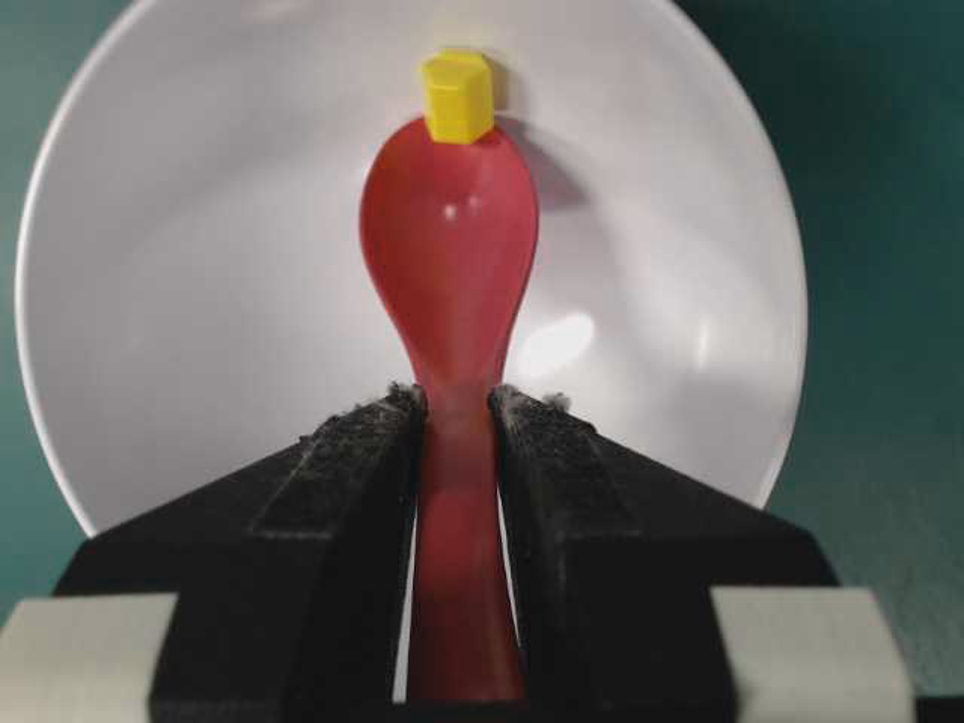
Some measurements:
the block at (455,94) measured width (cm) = 1.3
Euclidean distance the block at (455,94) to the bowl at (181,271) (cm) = 7.8
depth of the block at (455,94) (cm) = 18.7
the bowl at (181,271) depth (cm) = 22.3
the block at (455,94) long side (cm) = 1.9
